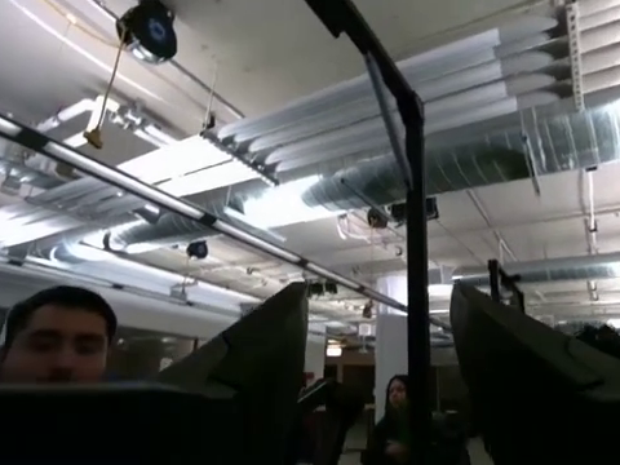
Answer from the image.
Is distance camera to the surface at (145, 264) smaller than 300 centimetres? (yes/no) no
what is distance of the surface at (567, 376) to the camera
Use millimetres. 58
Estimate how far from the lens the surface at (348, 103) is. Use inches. 79
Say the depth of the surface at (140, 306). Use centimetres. 472
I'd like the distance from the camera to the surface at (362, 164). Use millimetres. 2426
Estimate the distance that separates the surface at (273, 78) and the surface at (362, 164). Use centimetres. 70
